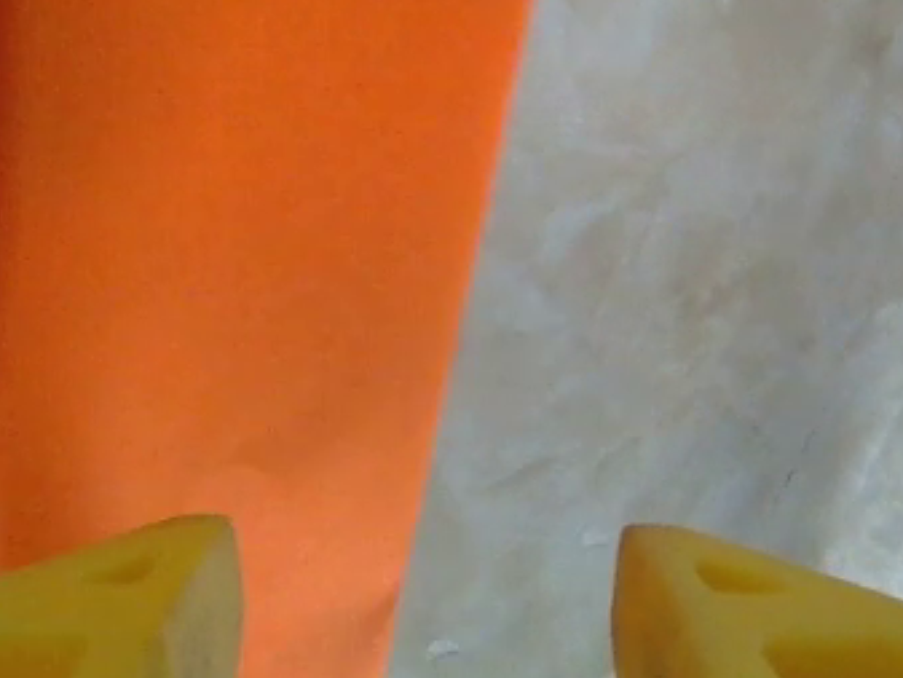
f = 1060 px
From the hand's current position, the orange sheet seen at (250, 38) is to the left.
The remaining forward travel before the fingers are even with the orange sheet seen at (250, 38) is 0.067 m.
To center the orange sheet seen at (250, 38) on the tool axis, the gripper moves 0.024 m to the left and 0.028 m up.
